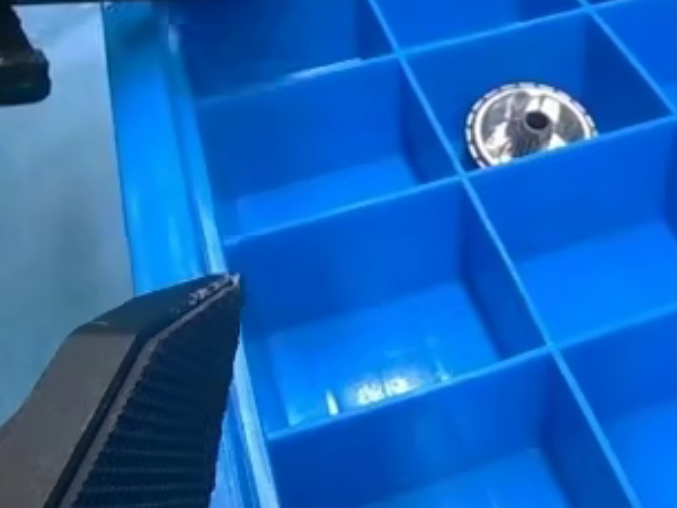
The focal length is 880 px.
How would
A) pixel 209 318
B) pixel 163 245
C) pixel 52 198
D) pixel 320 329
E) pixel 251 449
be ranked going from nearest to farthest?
pixel 209 318 → pixel 251 449 → pixel 163 245 → pixel 320 329 → pixel 52 198

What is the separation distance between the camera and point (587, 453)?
0.167 m

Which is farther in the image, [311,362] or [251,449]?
[311,362]

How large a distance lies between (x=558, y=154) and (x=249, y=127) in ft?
0.266

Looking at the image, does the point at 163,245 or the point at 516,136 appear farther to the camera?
the point at 516,136

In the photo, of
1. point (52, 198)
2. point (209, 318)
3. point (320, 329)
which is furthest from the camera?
point (52, 198)

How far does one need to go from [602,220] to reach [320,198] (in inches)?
3.04

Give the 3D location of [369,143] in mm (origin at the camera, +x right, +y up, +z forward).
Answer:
(9, 31, 243)

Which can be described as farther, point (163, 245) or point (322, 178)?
point (322, 178)

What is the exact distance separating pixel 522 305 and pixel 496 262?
1.5 centimetres

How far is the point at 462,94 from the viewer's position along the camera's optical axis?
23.6cm

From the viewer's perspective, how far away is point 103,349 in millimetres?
82

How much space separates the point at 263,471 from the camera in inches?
5.79

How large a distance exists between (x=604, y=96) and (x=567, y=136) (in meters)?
0.018

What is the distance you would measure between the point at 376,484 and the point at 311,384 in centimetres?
3.4

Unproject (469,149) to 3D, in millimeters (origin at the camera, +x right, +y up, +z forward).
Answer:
(35, 28, 230)

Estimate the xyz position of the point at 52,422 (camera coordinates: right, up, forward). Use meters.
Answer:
(-0.022, -0.013, 0.073)

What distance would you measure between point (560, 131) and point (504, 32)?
0.030 m

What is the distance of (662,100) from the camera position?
209 mm

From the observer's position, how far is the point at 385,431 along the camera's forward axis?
0.172 m

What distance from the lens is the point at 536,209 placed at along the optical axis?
0.212m

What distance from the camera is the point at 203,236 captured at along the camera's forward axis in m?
0.183

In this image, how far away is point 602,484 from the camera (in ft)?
0.534
